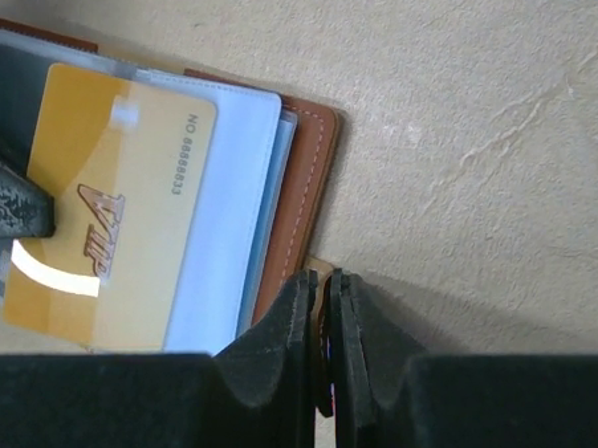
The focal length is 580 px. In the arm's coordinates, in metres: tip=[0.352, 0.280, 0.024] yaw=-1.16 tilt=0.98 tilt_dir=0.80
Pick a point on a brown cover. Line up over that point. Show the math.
Brown cover: at (317, 118)
Spot straight below the gripper: (344, 258)
Gap right in the picture ~ -0.007 m
Gap up in the picture ~ 0.039 m
Picture right, in the arm's axes = (cos(yaw), sin(yaw)) = (cos(-1.16), sin(-1.16)) = (0.399, -0.917)
Picture up, in the arm's axes = (-sin(yaw), cos(yaw)) = (0.917, 0.399)
Move = gap right * picture right + gap up * picture up = -0.007 * (0.399, -0.917) + 0.039 * (0.917, 0.399) = (0.033, 0.022) m
New position = tip + move = (0.352, 0.280) + (0.033, 0.022) = (0.385, 0.302) m
Length of the move = sqrt(0.033**2 + 0.022**2) = 0.040 m
Lined up before the move (within 0.02 m)? 0.040 >= 0.02, so no
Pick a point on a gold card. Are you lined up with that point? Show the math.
Gold card: at (122, 131)
Spot straight below the gripper: (344, 258)
Gap right in the picture ~ -0.068 m
Gap up in the picture ~ 0.037 m
Picture right, in the arm's axes = (cos(yaw), sin(yaw)) = (cos(-1.16), sin(-1.16)) = (0.399, -0.917)
Picture up, in the arm's axes = (-sin(yaw), cos(yaw)) = (0.917, 0.399)
Move = gap right * picture right + gap up * picture up = -0.068 * (0.399, -0.917) + 0.037 * (0.917, 0.399) = (0.007, 0.077) m
New position = tip + move = (0.352, 0.280) + (0.007, 0.077) = (0.359, 0.357) m
Length of the move = sqrt(0.007**2 + 0.077**2) = 0.077 m
Lined up (within 0.02 m)? 0.077 >= 0.02, so no
